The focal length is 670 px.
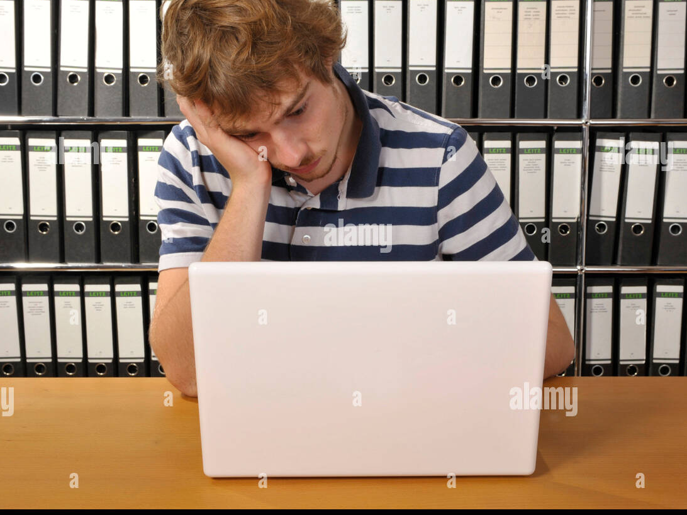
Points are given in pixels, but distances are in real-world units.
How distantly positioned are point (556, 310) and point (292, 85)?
508 mm

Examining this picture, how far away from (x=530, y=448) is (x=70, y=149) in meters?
1.55

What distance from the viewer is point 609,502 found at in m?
0.61

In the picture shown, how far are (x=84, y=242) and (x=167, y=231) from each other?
2.72 feet

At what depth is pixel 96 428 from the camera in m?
0.81

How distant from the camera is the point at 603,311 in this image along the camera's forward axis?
1.87 m

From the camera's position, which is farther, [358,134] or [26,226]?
[26,226]

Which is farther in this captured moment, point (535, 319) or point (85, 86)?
point (85, 86)

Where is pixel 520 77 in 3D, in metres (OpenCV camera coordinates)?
(0.47, -0.48, 1.76)

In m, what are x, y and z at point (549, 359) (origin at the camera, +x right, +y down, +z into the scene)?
(0.28, 0.14, 0.91)

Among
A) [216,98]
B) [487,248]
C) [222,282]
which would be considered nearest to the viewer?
[222,282]

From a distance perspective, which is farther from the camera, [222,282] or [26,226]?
[26,226]

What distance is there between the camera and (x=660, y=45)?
5.63 feet

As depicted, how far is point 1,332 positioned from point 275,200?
1.13 meters

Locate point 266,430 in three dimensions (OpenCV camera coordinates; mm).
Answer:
(-72, 162, 625)

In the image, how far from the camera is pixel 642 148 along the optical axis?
178 centimetres

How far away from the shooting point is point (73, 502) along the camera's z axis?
2.05 feet

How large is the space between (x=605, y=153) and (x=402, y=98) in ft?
1.88

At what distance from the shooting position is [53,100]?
5.84 feet

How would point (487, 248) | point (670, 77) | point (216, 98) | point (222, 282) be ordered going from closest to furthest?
point (222, 282), point (216, 98), point (487, 248), point (670, 77)

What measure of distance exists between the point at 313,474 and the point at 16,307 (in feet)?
4.93

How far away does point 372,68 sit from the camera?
1.76 metres
